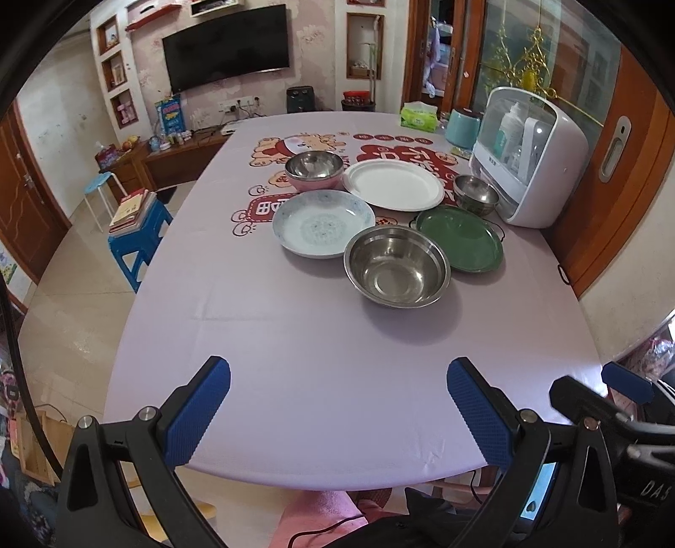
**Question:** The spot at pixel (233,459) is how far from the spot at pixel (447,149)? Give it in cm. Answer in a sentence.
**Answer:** The direct distance between the spot at pixel (447,149) and the spot at pixel (233,459) works out to 97.1 centimetres.

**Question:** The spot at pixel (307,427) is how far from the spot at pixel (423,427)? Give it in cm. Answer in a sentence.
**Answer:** The direct distance between the spot at pixel (423,427) and the spot at pixel (307,427) works out to 14.5 centimetres.

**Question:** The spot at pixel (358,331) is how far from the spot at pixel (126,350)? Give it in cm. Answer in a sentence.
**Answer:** The direct distance between the spot at pixel (126,350) and the spot at pixel (358,331) works out to 40.0 centimetres.

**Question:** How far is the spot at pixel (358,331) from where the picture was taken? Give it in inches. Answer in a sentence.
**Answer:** From the lens, the spot at pixel (358,331) is about 14.2 inches away.

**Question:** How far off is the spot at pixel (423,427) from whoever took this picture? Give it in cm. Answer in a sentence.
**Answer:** The estimated depth of the spot at pixel (423,427) from the camera is 27.9 centimetres.

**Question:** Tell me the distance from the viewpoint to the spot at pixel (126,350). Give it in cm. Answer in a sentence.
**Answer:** The distance between the lens and the spot at pixel (126,350) is 33.1 centimetres.

